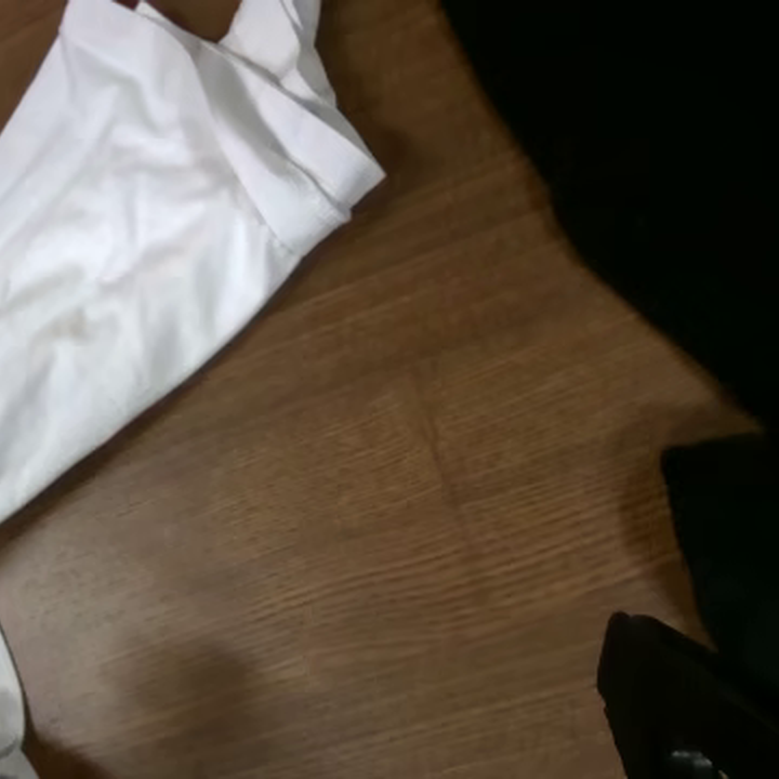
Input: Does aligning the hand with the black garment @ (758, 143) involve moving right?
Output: Yep
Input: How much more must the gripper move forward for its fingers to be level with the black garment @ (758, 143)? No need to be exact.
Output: 20cm
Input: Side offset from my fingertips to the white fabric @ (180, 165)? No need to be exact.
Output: 5cm to the left
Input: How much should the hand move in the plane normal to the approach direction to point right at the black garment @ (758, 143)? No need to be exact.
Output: 17cm to the right / 5cm up
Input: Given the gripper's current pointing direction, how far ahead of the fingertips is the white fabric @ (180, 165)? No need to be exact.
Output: 25cm
